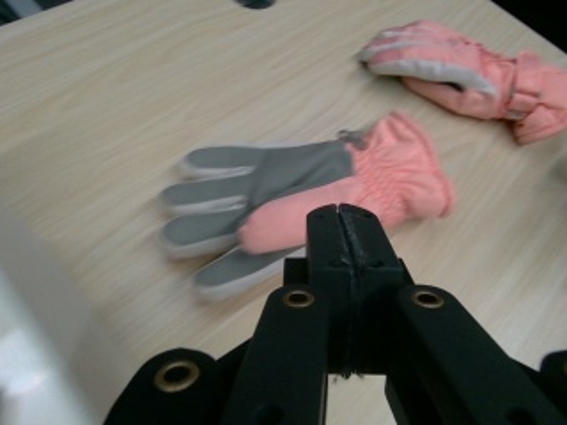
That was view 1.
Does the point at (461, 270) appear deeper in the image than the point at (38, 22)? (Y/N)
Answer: N
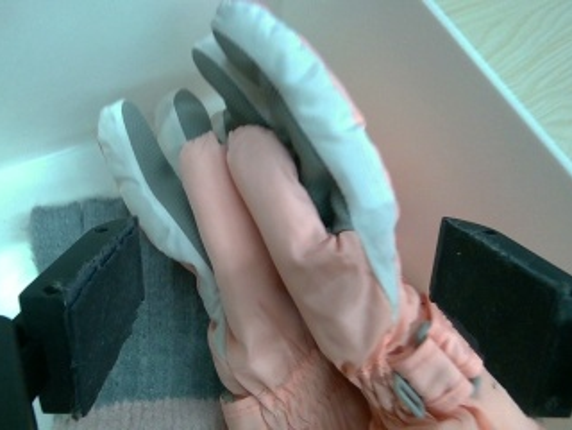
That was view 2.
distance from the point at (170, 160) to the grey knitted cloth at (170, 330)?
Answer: In the real scene, the point at (170, 160) and the grey knitted cloth at (170, 330) are separated by 3.4 inches, point to point.
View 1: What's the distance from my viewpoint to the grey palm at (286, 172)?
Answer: The camera is separated from the grey palm at (286, 172) by 10.9 inches.
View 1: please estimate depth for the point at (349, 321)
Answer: Looking through the camera, the point at (349, 321) is about 3.1 inches away.
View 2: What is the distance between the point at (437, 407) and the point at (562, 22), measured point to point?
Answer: Straight-line distance, the point at (437, 407) to the point at (562, 22): 20.3 inches.
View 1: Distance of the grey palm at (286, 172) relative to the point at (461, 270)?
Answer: Going straight from the point at (461, 270) to the grey palm at (286, 172) covers 6.2 inches.
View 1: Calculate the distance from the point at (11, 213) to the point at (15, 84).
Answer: As the crow flies, the point at (11, 213) to the point at (15, 84) is 4.9 inches.
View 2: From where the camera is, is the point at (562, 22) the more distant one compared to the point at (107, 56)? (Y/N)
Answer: Y
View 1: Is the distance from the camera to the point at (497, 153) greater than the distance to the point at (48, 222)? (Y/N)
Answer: Y
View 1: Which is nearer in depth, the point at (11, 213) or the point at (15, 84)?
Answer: Between the point at (11, 213) and the point at (15, 84), the lens is nearest to the point at (11, 213).
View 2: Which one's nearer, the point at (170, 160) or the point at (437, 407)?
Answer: Weighing the point at (170, 160) against the point at (437, 407) for camera distance, the nearer is the point at (437, 407).
